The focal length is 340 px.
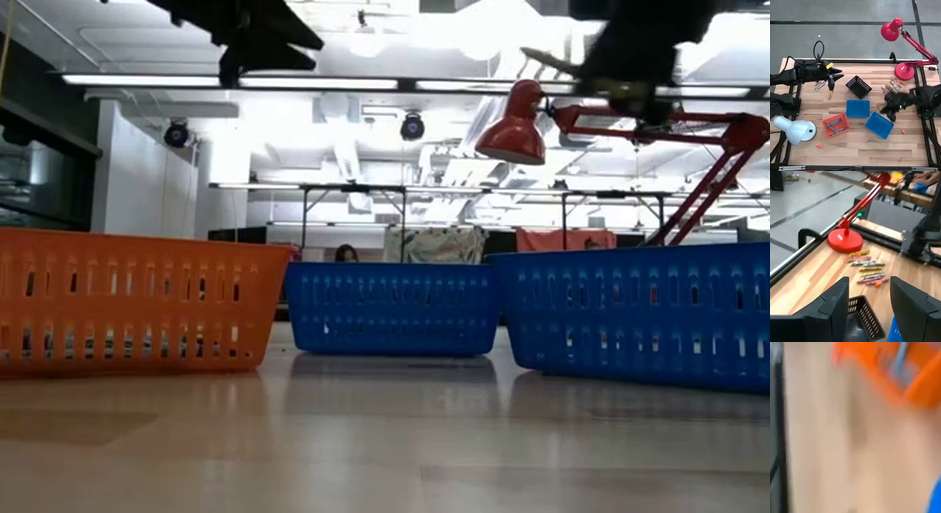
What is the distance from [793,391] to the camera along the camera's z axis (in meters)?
0.559

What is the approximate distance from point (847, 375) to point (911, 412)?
0.440 ft

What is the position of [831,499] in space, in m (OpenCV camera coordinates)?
(-0.026, 0.084, 0.418)

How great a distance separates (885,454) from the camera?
0.389 m

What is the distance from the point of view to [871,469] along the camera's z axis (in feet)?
1.295

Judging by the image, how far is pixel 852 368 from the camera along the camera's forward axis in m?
0.486

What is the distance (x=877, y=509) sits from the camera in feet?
1.209

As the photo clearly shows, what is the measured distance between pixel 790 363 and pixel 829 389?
0.394 feet

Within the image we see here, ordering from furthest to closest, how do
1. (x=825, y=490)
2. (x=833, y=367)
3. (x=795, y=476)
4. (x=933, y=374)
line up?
(x=833, y=367) > (x=795, y=476) > (x=825, y=490) > (x=933, y=374)

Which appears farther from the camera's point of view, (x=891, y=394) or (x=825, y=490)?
(x=825, y=490)

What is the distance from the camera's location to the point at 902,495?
352 millimetres

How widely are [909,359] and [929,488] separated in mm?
165

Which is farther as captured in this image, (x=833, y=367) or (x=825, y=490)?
(x=833, y=367)

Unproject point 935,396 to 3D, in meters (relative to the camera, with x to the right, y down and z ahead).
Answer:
(0.081, -0.033, 0.351)

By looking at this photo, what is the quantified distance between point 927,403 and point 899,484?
0.091 m

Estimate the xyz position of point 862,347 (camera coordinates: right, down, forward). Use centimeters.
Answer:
(1.0, -9.6, 43.7)

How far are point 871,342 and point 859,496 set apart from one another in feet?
0.625

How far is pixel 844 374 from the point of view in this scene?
0.494 metres

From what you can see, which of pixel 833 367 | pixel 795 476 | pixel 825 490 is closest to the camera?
pixel 825 490

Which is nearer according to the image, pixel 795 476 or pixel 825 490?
pixel 825 490

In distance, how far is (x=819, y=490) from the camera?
0.439m

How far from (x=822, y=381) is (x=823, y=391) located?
18mm

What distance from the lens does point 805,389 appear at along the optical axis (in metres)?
0.539
